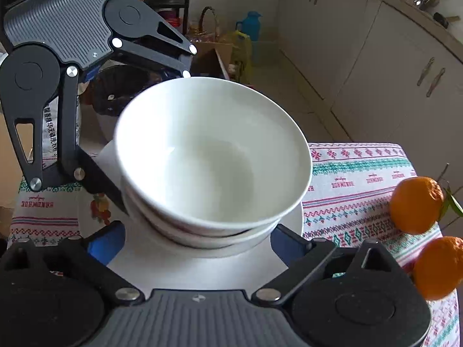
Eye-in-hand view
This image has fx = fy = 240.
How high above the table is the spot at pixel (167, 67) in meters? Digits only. 0.111
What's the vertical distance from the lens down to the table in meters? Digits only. 0.210
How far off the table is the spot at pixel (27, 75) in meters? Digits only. 0.144
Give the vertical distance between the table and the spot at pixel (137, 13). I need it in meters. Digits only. 0.147
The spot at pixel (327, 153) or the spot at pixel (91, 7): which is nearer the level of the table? spot at pixel (327, 153)
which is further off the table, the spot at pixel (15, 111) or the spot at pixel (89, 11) spot at pixel (89, 11)
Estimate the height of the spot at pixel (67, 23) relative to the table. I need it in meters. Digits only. 0.158
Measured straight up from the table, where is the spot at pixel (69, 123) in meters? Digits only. 0.114
